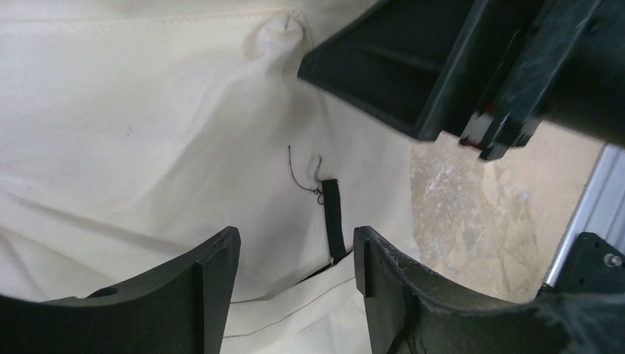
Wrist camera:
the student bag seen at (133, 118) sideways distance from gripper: Left 86 millimetres
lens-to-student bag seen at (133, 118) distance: 161 millimetres
